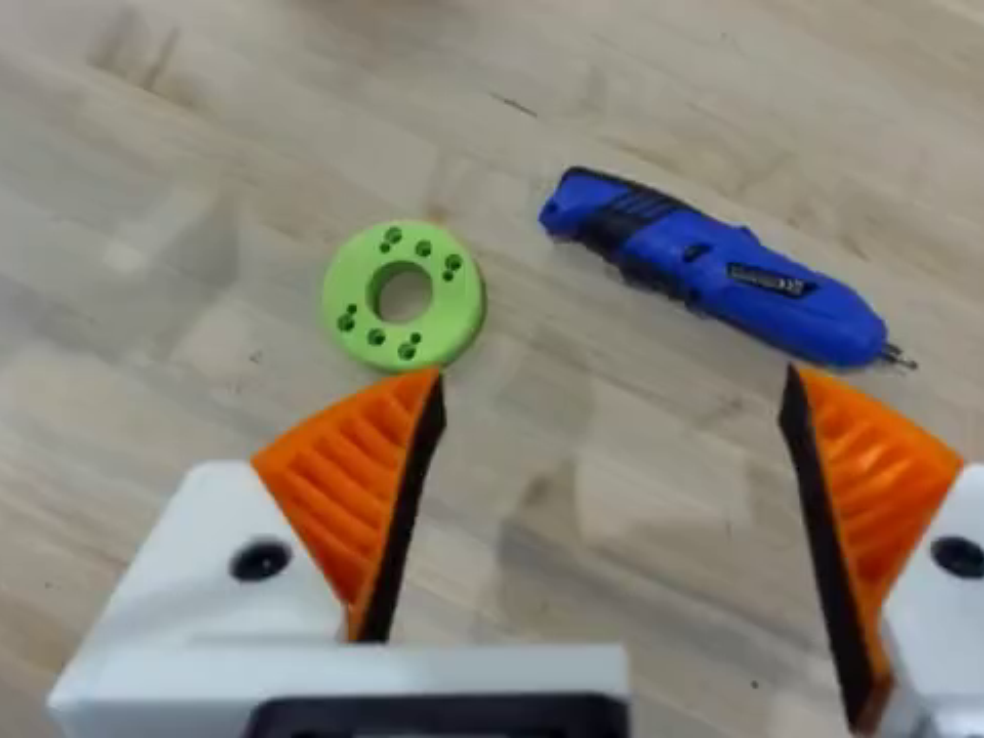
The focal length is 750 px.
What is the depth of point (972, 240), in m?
0.442
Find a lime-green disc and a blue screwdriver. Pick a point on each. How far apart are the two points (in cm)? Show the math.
Lime-green disc: at (406, 244), depth: about 41.7 cm
Blue screwdriver: at (698, 257), depth: about 39.7 cm
Offset in the image plane: about 15.9 cm
Depth offset = 41.7 - 39.7 = 2.0 cm
Total distance = sqrt(offset in the image plane^2 + depth offset^2) = sqrt(15.9^2 + 2.0^2) = 16.0 cm
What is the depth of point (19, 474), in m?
0.409
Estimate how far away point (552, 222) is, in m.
0.410
